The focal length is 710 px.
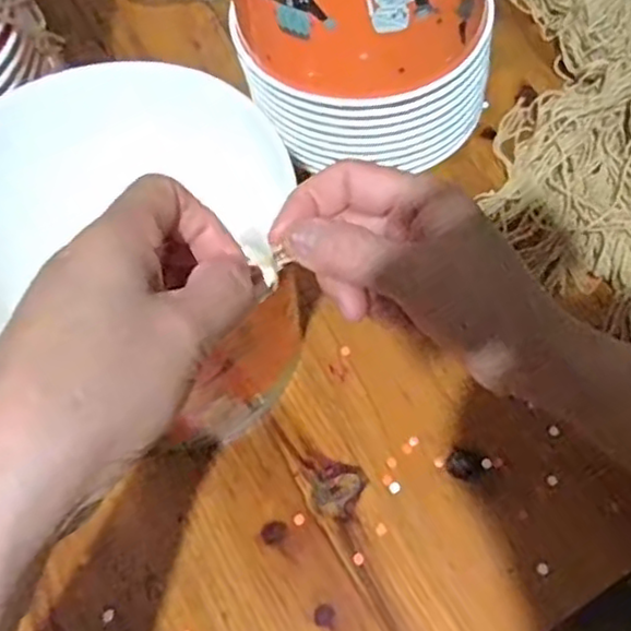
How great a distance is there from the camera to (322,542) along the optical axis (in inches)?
14.68

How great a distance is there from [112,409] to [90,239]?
5.4 centimetres

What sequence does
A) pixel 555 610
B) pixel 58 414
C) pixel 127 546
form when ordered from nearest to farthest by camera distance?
pixel 58 414 → pixel 555 610 → pixel 127 546

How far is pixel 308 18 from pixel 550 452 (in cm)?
26.1

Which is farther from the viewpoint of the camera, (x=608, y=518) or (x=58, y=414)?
(x=608, y=518)

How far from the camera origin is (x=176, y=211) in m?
0.263

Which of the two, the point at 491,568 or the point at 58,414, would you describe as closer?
the point at 58,414

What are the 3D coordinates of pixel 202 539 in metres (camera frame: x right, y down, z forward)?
(-0.052, 0.110, 0.382)

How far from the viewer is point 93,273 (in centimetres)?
22.0

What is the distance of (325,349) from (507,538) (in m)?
0.142

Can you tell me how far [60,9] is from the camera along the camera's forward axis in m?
0.569

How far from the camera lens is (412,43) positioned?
1.220 feet

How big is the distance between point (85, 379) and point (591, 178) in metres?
0.329

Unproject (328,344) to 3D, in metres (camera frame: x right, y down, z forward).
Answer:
(0.010, 0.015, 0.418)

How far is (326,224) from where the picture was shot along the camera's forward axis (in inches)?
10.90

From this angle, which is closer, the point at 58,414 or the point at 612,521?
the point at 58,414

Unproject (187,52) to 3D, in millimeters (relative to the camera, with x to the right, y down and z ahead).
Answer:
(-91, -195, 532)

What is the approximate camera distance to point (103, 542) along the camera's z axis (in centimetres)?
39.0

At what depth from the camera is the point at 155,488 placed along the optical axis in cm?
39.9

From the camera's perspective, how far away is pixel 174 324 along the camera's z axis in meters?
0.225

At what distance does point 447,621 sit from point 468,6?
1.053 ft

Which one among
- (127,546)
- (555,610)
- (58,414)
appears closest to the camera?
(58,414)

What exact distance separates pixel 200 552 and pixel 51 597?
0.070 metres
